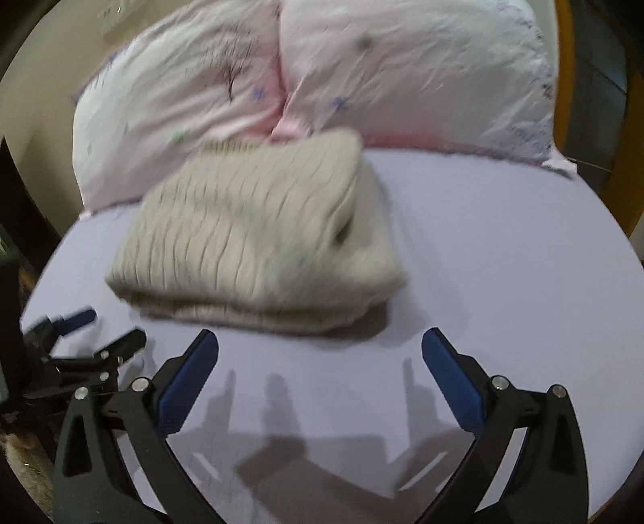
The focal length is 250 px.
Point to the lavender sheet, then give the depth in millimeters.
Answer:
[502,282], 152 millimeters

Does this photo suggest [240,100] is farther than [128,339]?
Yes

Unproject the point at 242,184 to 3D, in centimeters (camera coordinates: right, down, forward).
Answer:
(-5.2, -5.4, 15.6)

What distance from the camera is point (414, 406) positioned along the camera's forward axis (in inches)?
4.44

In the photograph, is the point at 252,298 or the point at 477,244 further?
the point at 477,244

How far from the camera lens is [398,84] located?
225mm

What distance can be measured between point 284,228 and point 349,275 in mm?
42

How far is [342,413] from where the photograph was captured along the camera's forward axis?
0.117 m

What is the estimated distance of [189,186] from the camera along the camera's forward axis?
6.75 inches

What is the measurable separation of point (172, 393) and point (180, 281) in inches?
3.84

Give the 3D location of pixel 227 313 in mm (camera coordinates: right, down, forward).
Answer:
(-62, 32, 156)

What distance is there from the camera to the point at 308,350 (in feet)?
0.477

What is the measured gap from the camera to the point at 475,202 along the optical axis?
211 millimetres

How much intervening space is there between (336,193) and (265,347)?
0.103 m

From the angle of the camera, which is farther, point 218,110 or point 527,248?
point 218,110

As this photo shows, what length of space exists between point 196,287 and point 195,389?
0.080 metres

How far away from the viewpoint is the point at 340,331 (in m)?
0.151

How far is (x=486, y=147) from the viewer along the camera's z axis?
251 millimetres
